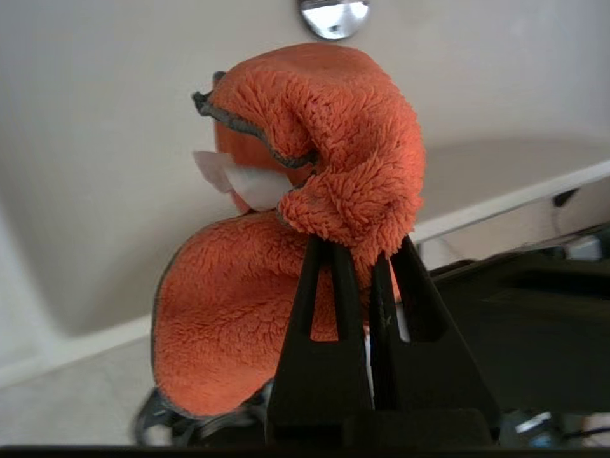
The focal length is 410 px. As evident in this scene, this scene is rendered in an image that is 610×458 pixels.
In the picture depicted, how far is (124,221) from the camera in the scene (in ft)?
1.132

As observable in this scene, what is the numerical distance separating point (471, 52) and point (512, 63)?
52 mm

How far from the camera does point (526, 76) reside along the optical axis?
1.526 ft

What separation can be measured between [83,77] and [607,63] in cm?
51.6

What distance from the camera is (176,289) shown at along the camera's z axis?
14.5 centimetres

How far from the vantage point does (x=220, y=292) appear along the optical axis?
0.470 feet

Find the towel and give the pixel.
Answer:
(317, 134)

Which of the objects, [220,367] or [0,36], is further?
[0,36]

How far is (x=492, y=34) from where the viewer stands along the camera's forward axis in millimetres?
450

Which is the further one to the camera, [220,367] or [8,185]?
[8,185]

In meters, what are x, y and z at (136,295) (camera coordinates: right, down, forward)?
(-0.130, 0.052, 0.326)

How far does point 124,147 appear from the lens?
350 mm

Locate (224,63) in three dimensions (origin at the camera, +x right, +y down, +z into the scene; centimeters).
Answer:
(-7.3, -15.1, 38.3)

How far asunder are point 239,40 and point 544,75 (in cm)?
34.2

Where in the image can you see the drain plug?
(333,14)

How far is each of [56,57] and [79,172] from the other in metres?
0.086

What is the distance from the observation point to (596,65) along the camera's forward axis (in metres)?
0.443

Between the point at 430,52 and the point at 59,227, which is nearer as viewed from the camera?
the point at 59,227

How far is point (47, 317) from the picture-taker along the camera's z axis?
0.279 m
